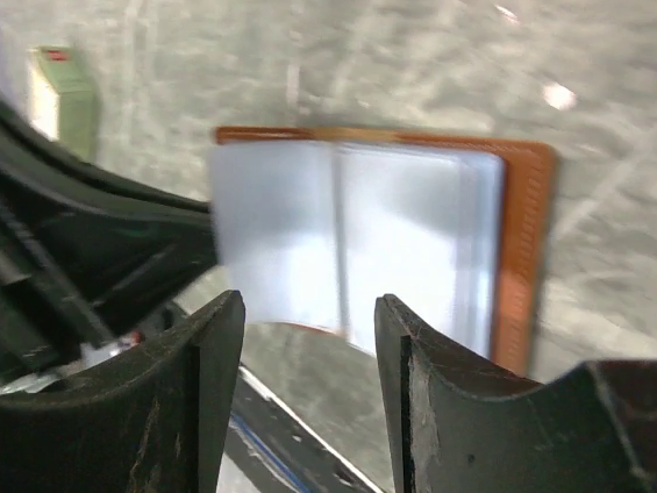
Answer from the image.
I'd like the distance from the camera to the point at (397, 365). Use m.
The point at (397, 365) sits about 0.101 m away.
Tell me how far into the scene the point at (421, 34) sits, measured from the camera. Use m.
It's roughly 0.159 m from the lens.
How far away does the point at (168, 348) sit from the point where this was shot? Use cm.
9.7 cm, roughly.
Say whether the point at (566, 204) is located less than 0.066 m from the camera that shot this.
No.
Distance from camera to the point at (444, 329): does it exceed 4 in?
Yes.
